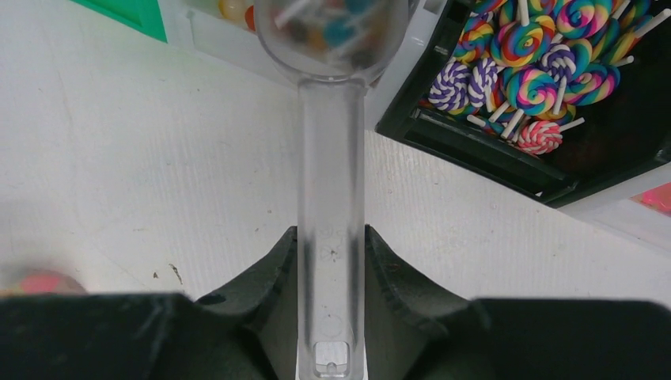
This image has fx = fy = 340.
Input: Give me the range from the camera to the spot at pixel (43,53). A rough figure will do.
Output: ~22 cm
Input: i need the depth for the spot at pixel (177,16)
A rough figure will do.
Output: ~16 cm
Input: For the spot at pixel (137,331) and the spot at pixel (601,127), which is farther from the camera?
Output: the spot at pixel (601,127)
Input: From the camera, how far is the spot at pixel (236,188)? A rough figure will do.
Output: ~24 cm
Input: Please compare the spot at pixel (535,183) and the spot at pixel (642,256) and say which is nearer to the camera.
Output: the spot at pixel (535,183)
Input: Between the spot at pixel (43,53) and the spot at pixel (177,16), how far is it? A rough figure will do.
Output: ~13 cm
Input: How far is the spot at pixel (642,256) to the spot at pixel (535,183)? A rough figure will do.
Output: ~13 cm
Input: I'd like to know the distance between the spot at pixel (137,331) and the spot at pixel (236,188). A rough figure will do.
Output: ~21 cm
